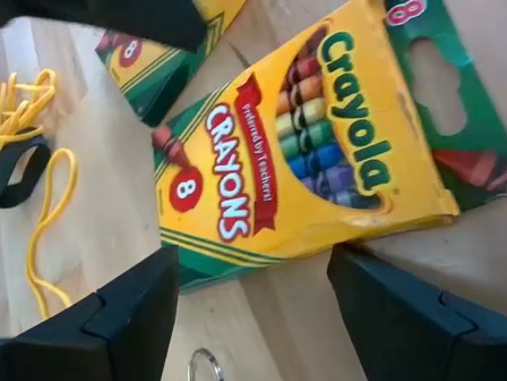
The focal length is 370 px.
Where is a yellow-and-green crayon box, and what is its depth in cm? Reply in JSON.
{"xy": [297, 170], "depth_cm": 10.2}
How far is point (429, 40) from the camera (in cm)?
9.4
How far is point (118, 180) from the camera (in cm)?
16.7
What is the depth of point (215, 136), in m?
0.122
